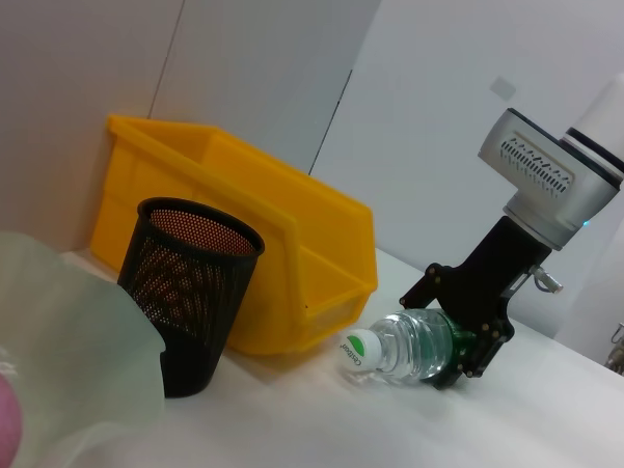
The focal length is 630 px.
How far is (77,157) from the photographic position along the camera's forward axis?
1.603 ft

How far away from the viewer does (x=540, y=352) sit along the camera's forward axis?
30.11 inches

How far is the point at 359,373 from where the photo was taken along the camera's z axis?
0.534m

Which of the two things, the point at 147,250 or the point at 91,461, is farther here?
the point at 147,250

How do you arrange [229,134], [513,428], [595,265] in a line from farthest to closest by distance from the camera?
[595,265], [229,134], [513,428]

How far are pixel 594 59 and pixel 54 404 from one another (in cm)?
71.9

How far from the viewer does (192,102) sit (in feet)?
1.926

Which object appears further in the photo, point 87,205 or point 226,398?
point 87,205

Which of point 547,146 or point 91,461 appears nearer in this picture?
point 91,461

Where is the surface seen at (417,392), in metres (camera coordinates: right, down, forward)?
(0.091, 0.137, 0.545)

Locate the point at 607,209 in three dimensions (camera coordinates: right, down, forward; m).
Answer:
(0.369, -0.031, 0.799)

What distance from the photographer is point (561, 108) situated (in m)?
0.802

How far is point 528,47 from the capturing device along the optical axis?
80.6cm

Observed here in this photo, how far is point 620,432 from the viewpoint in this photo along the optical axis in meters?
0.633

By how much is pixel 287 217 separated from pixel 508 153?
19.6 cm

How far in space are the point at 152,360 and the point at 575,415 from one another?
0.471 metres

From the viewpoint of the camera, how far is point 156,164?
0.486 metres

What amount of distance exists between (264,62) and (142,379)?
1.415 feet

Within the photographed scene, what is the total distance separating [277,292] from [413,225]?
47.8 cm

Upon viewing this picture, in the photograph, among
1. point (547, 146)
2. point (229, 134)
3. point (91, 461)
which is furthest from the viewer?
point (229, 134)

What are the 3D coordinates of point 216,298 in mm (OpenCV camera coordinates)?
(-59, 40, 391)

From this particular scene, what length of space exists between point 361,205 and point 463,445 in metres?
0.212

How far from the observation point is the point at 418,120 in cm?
86.7
